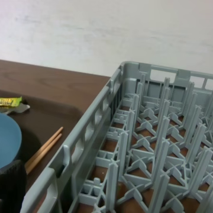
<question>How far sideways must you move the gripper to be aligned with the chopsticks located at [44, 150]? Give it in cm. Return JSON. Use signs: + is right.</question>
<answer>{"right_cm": -14.0}</answer>
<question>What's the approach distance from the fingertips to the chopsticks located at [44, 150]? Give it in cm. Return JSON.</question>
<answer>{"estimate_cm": 18.6}</answer>
